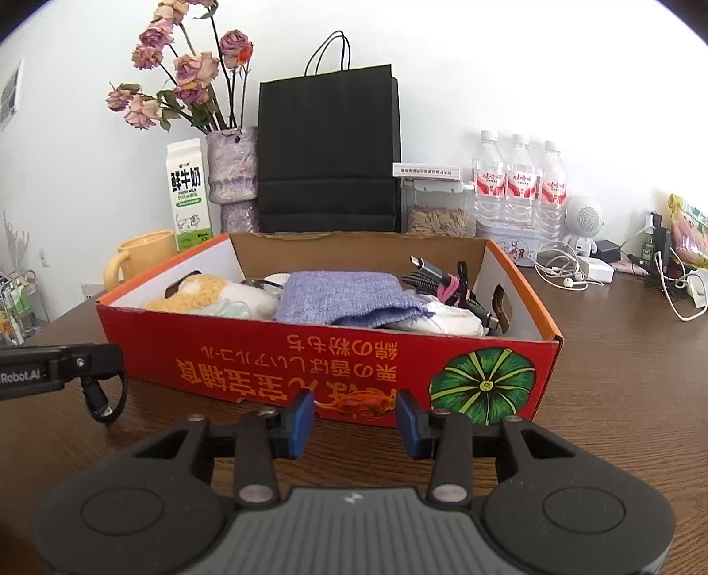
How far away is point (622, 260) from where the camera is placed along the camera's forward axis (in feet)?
1.66

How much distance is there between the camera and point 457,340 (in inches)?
6.09

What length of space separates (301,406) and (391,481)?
0.09m

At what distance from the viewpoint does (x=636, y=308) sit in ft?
1.12

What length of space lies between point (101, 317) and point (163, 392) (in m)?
0.08

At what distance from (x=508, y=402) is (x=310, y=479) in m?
0.12

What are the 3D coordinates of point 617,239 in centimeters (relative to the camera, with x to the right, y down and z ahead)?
(56.0, -17.1, 51.9)

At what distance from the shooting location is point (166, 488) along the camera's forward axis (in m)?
0.05

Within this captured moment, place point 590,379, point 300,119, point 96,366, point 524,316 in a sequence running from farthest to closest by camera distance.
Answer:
point 300,119
point 590,379
point 524,316
point 96,366

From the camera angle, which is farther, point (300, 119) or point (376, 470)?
point (300, 119)

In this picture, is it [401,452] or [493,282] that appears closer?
[401,452]

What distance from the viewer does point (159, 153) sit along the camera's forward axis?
2.238 feet

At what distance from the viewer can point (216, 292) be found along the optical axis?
0.27 m

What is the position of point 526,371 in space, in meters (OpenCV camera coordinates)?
(0.091, 0.028, 0.156)

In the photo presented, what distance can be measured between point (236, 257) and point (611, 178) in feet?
2.35

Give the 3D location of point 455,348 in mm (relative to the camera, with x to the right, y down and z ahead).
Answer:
(50, 14, 157)

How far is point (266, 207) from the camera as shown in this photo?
1.882ft

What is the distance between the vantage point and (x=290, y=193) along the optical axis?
0.55 m

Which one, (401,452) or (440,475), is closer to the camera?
(440,475)

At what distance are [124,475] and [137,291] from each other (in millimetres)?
255

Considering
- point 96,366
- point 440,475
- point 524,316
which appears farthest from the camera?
point 524,316

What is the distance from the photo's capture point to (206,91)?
1.417 ft

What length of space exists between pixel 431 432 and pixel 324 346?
0.09 meters
